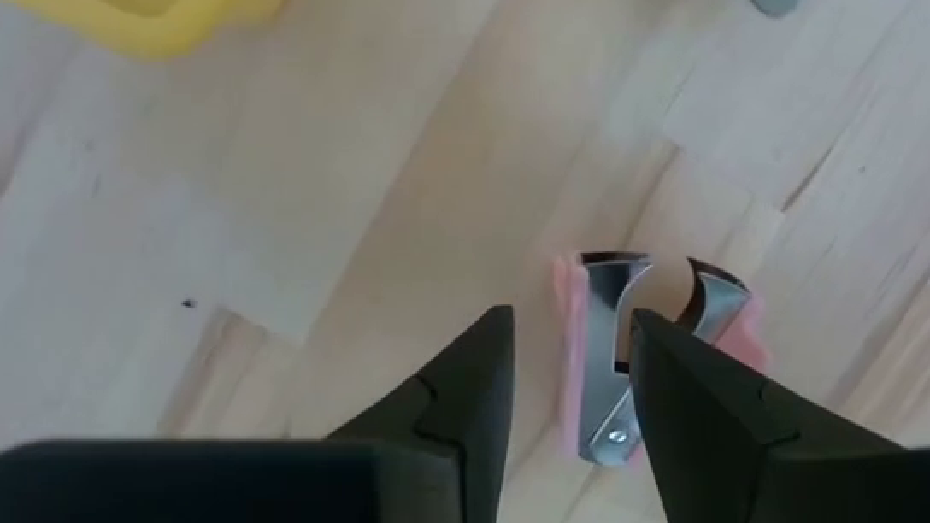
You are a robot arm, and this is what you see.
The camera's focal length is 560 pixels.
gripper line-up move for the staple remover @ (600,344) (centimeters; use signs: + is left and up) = (-0.8, -1.3)
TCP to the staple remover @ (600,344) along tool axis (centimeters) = 1.6
